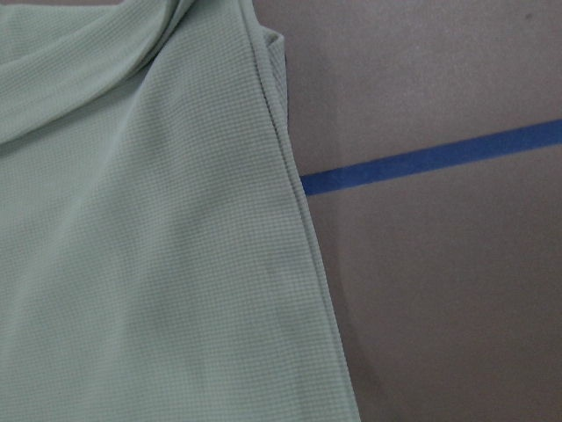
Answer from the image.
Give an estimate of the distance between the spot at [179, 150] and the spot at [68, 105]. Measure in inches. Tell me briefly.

That's roughly 3.2 inches.

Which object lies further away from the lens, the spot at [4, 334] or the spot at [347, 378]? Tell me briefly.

The spot at [4, 334] is the farther one.

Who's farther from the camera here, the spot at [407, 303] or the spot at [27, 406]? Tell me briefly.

Probably the spot at [27, 406].

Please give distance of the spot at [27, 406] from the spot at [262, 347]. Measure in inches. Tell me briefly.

I'd say 5.2 inches.

